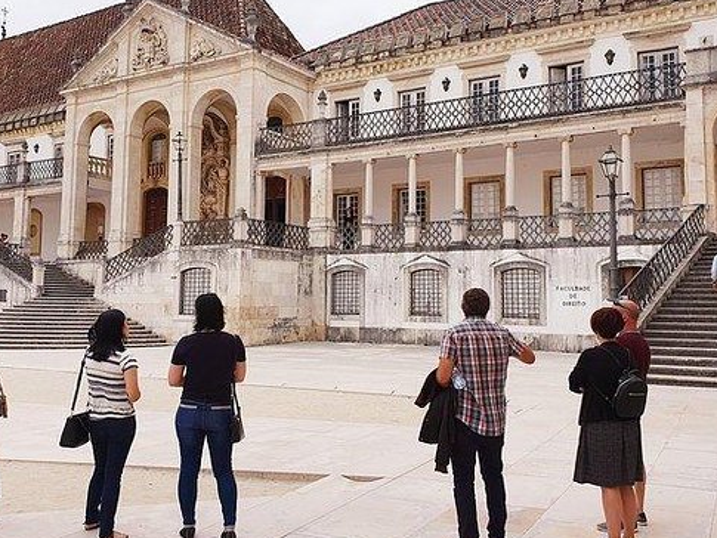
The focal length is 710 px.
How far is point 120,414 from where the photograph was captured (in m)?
4.53

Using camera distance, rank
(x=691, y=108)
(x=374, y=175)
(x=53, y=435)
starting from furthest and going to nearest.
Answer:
(x=374, y=175) → (x=691, y=108) → (x=53, y=435)

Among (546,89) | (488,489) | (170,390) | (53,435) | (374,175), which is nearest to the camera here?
(488,489)

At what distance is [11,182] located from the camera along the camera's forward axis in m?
32.8

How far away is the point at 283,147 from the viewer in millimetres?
26018

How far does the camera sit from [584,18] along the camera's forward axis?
22.1 meters

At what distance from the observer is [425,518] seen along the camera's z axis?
5.00 meters

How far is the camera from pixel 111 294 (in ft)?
78.8

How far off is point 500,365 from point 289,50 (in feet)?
87.5

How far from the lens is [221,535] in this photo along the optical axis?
454 centimetres

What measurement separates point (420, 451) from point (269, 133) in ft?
66.2

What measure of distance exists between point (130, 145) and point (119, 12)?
12931 mm

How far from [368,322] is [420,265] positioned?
8.47 ft

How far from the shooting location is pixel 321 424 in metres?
8.73

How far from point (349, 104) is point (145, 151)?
9.97 metres

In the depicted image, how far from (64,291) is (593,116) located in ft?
61.7

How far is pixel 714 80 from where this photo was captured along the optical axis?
695 inches

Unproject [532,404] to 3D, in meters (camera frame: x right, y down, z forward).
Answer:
(2.47, 1.91, 10.10)

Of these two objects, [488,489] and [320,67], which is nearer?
[488,489]

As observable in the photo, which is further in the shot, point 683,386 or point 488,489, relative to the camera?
point 683,386

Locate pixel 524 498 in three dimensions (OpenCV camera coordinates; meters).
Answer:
(1.26, 1.75, 5.46)

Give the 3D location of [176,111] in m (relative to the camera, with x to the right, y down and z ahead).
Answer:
(-6.82, -5.92, 26.64)

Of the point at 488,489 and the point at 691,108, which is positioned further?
the point at 691,108
